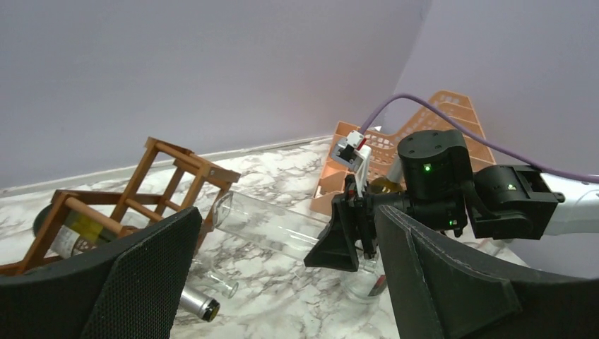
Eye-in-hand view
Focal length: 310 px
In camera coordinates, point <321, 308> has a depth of 589mm.
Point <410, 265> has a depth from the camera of 107mm.
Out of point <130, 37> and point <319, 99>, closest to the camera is point <130, 37>.
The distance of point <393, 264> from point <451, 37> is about 966mm.
